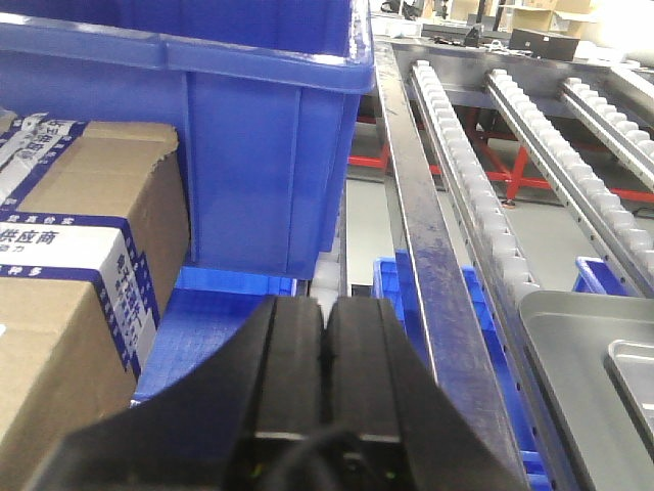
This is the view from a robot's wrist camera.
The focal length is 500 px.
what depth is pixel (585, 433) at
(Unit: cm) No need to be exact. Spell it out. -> Thirty centimetres
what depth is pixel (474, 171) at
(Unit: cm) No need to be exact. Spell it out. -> Sixty-one centimetres
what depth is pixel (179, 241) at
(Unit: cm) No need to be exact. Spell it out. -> Thirty-four centimetres
